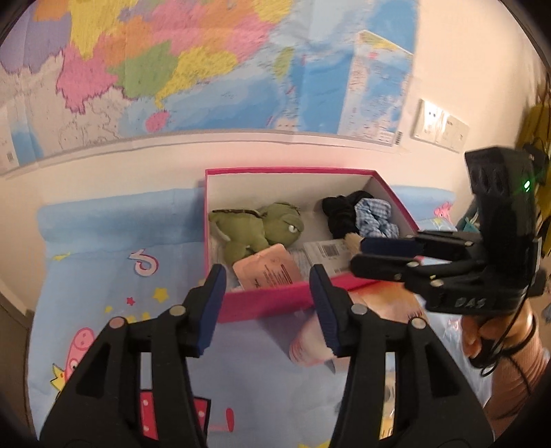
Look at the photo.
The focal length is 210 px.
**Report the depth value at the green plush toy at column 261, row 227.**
26.7 cm.

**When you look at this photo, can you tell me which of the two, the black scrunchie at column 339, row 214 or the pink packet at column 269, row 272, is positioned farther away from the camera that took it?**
The black scrunchie.

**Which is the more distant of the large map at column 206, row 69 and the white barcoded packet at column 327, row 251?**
The white barcoded packet.

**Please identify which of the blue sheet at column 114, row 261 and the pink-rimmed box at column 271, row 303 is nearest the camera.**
The pink-rimmed box.

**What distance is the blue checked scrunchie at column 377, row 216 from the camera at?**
30.2 cm.

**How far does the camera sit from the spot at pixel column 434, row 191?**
44.0 cm.

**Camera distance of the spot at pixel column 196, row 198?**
31.5 cm.

